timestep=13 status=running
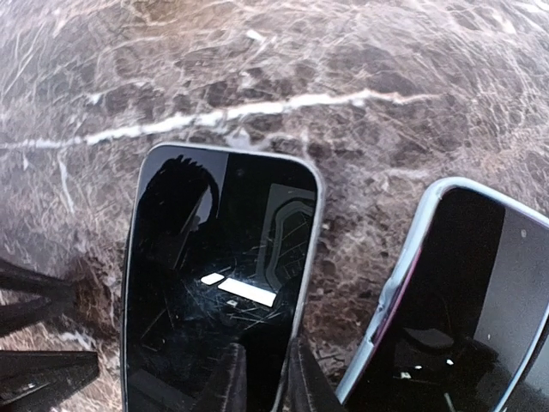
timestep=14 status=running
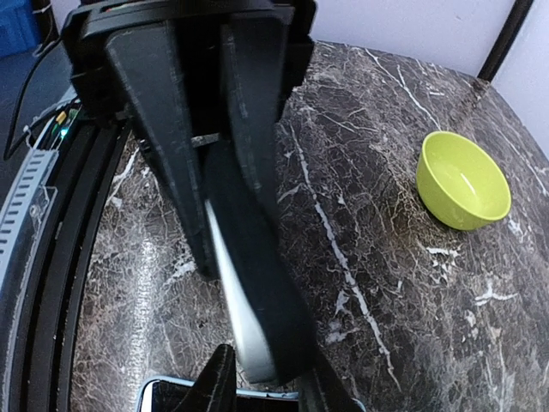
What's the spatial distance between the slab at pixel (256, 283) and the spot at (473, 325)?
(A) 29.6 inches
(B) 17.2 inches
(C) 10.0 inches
(C) 10.0 inches

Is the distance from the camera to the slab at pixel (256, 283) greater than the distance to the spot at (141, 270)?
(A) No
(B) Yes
(A) No

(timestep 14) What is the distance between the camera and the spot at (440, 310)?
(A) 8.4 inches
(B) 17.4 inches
(A) 8.4 inches

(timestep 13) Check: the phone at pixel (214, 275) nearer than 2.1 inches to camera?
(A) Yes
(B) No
(B) No

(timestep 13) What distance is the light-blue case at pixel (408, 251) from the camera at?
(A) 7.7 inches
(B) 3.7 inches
(B) 3.7 inches

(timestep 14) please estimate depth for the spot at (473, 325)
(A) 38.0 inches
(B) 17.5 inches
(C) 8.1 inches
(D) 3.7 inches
(C) 8.1 inches

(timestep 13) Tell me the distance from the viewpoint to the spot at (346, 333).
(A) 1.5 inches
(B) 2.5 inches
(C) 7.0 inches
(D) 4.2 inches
(D) 4.2 inches

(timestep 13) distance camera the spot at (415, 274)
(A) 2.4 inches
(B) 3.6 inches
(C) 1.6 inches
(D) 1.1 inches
(B) 3.6 inches

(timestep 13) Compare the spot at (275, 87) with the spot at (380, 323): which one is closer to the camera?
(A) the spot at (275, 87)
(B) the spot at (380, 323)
(B) the spot at (380, 323)

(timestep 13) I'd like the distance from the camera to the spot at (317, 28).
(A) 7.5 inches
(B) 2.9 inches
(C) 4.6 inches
(C) 4.6 inches

